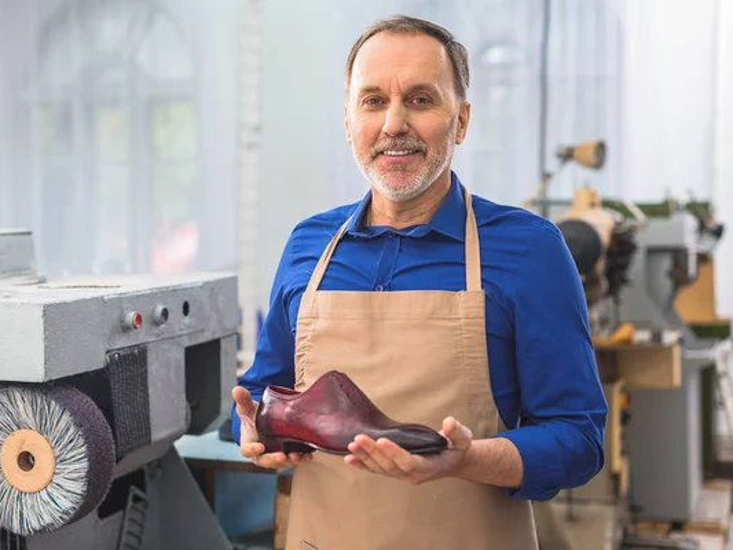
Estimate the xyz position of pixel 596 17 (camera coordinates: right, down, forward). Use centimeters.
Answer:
(106, -119, 480)

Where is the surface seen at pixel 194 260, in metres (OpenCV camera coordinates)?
(-0.84, -0.07, 5.04)

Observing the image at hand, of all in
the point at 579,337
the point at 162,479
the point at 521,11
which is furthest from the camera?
the point at 521,11

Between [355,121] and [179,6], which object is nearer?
[355,121]

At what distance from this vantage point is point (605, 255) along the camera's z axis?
300cm

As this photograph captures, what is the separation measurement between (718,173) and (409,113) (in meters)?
4.73

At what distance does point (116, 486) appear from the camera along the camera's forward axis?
1723mm

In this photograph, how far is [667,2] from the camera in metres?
5.19

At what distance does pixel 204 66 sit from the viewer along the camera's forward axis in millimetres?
5042

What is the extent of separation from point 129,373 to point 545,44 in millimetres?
3004

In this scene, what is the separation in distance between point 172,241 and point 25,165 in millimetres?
921

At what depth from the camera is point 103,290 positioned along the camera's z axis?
144 centimetres

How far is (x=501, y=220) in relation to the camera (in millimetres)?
1245

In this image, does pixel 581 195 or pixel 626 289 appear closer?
pixel 581 195

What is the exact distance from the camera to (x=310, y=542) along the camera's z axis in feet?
4.11

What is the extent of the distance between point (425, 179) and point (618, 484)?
231 cm

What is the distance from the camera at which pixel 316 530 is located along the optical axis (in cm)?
124

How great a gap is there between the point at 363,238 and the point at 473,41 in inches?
146

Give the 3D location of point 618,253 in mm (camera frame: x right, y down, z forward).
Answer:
(756, -64, 3122)

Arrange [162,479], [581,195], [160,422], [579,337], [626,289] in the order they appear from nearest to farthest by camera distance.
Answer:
[579,337] → [160,422] → [162,479] → [581,195] → [626,289]

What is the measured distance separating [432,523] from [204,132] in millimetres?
4050

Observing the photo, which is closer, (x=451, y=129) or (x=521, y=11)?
(x=451, y=129)

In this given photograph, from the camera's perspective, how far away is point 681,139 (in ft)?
17.6
